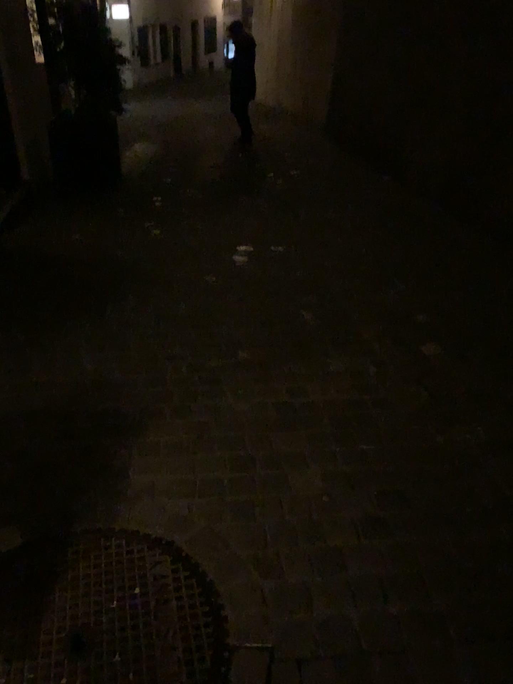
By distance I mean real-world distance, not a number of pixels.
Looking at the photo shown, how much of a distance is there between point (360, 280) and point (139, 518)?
89.8 inches

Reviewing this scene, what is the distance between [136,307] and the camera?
10.1ft

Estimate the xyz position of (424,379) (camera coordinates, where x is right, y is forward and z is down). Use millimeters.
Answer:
(750, 2512, 198)

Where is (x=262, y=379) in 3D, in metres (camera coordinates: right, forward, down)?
(0.03, 2.47, 0.20)

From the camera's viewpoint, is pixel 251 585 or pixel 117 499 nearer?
pixel 251 585

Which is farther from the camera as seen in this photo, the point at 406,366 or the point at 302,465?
the point at 406,366

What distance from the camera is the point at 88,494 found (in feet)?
5.97

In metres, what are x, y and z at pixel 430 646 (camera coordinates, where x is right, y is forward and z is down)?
(0.43, 1.39, 0.76)

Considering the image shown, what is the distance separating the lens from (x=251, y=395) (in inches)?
92.8

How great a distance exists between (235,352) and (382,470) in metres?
0.97

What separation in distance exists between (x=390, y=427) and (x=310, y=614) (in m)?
0.90

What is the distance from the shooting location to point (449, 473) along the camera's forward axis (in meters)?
1.97

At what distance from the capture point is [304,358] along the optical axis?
105 inches

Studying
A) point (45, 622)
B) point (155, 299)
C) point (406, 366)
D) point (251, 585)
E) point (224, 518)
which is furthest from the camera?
point (155, 299)

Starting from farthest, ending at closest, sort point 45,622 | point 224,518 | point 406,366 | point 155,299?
point 155,299 > point 406,366 > point 224,518 > point 45,622

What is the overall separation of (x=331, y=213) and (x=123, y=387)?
2.92 m

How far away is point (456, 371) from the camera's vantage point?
101 inches

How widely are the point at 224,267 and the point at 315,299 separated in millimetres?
738

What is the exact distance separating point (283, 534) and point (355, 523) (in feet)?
0.75

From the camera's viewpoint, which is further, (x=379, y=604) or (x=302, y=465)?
(x=302, y=465)

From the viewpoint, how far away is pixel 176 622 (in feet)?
4.73

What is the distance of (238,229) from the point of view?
441 cm

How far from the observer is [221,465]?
197 cm
